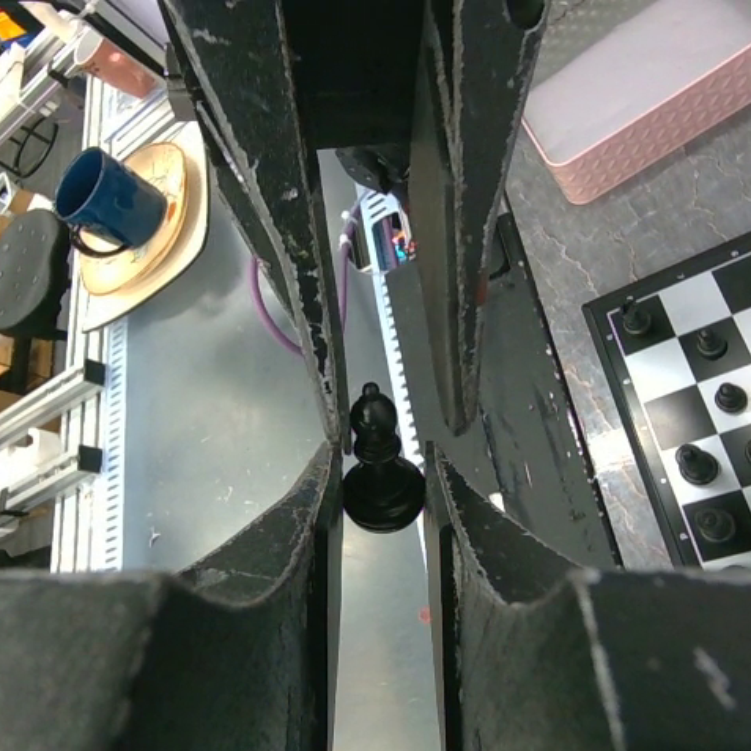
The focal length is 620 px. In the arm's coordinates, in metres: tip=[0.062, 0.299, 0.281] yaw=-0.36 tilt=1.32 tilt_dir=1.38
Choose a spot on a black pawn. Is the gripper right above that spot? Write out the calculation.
Black pawn: pixel (698, 465)
Where the gripper would land: (632, 553)
Offset right in the image ≈ 0.047 m
Offset up in the image ≈ 0.040 m
Image right, in the arm's axes = (cos(yaw), sin(yaw)) = (cos(-0.36), sin(-0.36)) = (0.936, -0.352)
Image up, in the arm's axes = (-sin(yaw), cos(yaw)) = (0.352, 0.936)
Move = offset right × image right + offset up × image up = 0.047 × (0.936, -0.352) + 0.040 × (0.352, 0.936) = (0.058, 0.021) m
Target = tip + move = (0.062, 0.299) + (0.058, 0.021) = (0.120, 0.320) m
Distance to move = √(0.058² + 0.021²) = 0.062 m
Lined up (within 0.02 m)? 0.062 ≥ 0.02, so no
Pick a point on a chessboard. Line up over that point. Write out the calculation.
Chessboard: pixel (750, 358)
Where the gripper would land: (632, 553)
Offset right in the image ≈ 0.083 m
Offset up in the image ≈ 0.097 m
Image right, in the arm's axes = (cos(yaw), sin(yaw)) = (cos(-0.36), sin(-0.36)) = (0.936, -0.352)
Image up, in the arm's axes = (-sin(yaw), cos(yaw)) = (0.352, 0.936)
Move = offset right × image right + offset up × image up = 0.083 × (0.936, -0.352) + 0.097 × (0.352, 0.936) = (0.112, 0.062) m
Target = tip + move = (0.062, 0.299) + (0.112, 0.062) = (0.174, 0.361) m
Distance to move = √(0.112² + 0.062²) = 0.128 m
Already lined up (within 0.02 m)? 0.128 ≥ 0.02, so no
